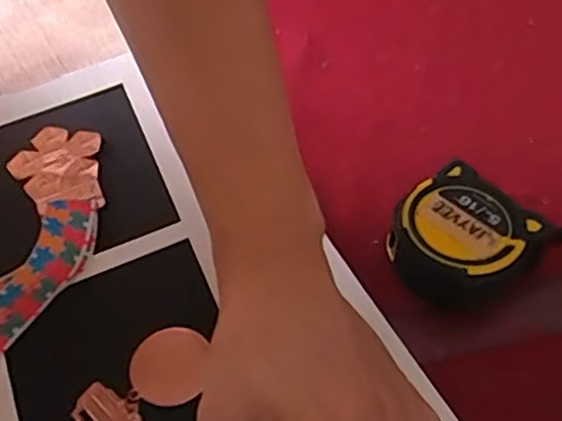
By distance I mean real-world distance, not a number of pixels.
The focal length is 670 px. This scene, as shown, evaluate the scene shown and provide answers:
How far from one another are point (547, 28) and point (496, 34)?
0.038 m

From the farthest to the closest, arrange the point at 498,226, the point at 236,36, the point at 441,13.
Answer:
the point at 441,13, the point at 498,226, the point at 236,36

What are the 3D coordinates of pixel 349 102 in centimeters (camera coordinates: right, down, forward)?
(4.4, -6.9, 43.2)

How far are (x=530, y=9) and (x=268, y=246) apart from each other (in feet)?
1.011

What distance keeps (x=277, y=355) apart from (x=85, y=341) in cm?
18.1

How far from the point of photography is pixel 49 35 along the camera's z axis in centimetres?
46.9

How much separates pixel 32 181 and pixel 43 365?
10.6cm

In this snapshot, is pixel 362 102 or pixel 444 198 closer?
pixel 444 198

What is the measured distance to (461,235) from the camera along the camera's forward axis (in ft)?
1.050

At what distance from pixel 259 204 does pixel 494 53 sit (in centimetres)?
23.8

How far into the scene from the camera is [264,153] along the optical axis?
0.294m

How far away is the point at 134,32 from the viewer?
31.2 centimetres

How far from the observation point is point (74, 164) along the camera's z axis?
0.392m

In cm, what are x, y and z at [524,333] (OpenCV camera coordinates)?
(12.5, 6.3, 33.6)

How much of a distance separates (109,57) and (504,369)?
0.311 meters

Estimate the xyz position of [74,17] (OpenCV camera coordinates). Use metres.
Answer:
(-0.142, -0.133, 0.475)

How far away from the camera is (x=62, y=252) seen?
0.337 meters

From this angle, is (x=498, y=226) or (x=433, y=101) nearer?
(x=498, y=226)

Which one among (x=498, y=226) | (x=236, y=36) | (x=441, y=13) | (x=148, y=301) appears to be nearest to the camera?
(x=236, y=36)

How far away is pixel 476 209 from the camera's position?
0.330 metres

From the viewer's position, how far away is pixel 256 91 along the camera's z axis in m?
0.297

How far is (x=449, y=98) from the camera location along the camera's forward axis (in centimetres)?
42.1
